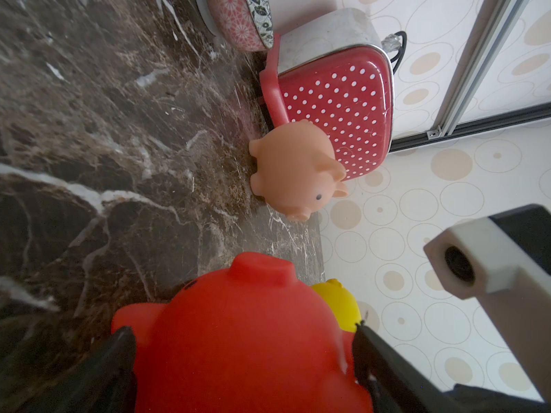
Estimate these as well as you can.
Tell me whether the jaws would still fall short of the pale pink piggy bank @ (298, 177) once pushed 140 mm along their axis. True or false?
True.
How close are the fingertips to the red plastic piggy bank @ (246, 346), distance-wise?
12 mm.
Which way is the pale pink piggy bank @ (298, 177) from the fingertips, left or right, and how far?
Right 66 mm.
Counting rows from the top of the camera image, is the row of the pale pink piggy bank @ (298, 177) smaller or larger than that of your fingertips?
Smaller.
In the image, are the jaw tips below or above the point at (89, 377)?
Above.
